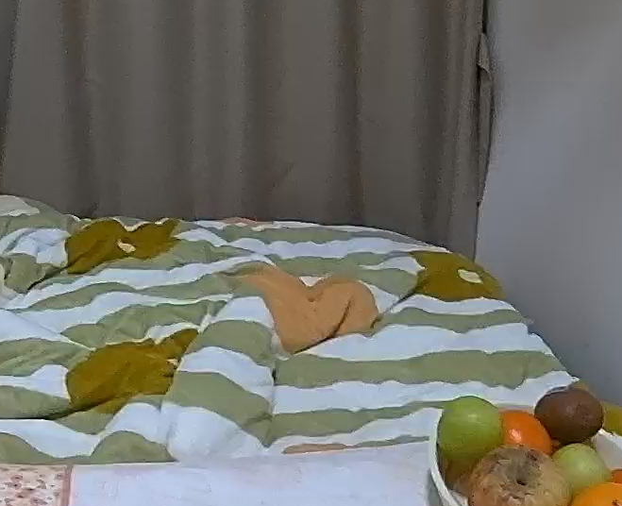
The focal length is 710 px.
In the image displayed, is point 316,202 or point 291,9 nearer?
point 291,9

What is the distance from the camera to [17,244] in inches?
48.38

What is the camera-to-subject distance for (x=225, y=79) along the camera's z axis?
4.958 ft

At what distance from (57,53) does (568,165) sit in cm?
103.9

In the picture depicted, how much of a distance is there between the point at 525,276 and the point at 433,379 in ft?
1.853

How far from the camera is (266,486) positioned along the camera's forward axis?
0.486 m

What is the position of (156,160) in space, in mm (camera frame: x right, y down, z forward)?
(-340, -214, 1573)

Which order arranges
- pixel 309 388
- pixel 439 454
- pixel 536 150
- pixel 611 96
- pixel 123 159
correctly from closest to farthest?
pixel 439 454
pixel 309 388
pixel 611 96
pixel 536 150
pixel 123 159

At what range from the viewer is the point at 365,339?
110.7 centimetres

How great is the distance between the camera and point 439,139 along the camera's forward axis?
1.682m

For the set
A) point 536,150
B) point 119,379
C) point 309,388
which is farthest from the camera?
point 536,150

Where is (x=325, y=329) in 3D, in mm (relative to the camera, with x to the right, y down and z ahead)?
(22, 119, 1100)

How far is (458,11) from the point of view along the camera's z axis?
153.6 centimetres

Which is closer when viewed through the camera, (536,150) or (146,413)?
(146,413)

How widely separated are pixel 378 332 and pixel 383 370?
10.3 centimetres

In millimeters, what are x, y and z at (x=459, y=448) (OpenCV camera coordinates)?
(110, 133, 487)

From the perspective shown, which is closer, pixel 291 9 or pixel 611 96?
pixel 611 96

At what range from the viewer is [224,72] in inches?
59.26

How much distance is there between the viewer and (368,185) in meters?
1.751

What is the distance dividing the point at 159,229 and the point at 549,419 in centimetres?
103.1

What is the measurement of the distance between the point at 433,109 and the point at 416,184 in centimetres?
19.7

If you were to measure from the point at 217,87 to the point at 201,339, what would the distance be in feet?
2.444

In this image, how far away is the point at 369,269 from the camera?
4.201ft
